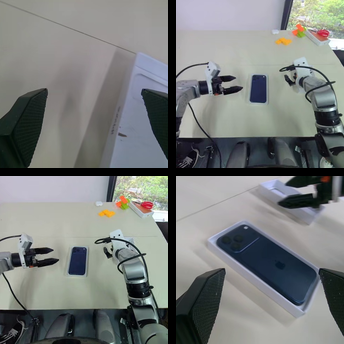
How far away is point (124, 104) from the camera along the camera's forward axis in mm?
138

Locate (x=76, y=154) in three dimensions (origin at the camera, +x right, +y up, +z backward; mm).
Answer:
(-6, -63, -121)

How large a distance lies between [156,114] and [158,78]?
0.374ft

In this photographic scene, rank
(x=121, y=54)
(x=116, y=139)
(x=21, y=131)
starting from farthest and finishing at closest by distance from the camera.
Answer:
1. (x=121, y=54)
2. (x=116, y=139)
3. (x=21, y=131)

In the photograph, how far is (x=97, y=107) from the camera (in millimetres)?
144

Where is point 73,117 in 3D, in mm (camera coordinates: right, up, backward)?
(-10, -33, -136)

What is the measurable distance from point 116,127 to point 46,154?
2.58 inches

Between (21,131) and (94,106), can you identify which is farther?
(94,106)

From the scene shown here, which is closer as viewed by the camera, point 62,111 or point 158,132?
point 158,132

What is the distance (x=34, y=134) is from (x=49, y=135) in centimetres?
5.3

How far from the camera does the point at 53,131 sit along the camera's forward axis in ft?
0.409

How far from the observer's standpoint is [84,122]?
135 mm

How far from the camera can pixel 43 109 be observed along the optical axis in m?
0.089

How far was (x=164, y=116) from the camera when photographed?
7.4 centimetres

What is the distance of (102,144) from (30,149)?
0.253 feet

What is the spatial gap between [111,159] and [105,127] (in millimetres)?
29

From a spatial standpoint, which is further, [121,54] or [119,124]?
[121,54]

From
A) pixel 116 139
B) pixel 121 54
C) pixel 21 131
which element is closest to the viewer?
pixel 21 131

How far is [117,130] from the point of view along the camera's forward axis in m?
0.125

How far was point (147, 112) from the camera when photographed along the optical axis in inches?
3.64

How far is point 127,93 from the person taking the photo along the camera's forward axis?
0.478 feet

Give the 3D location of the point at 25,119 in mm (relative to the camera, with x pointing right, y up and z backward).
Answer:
(-28, -17, -65)
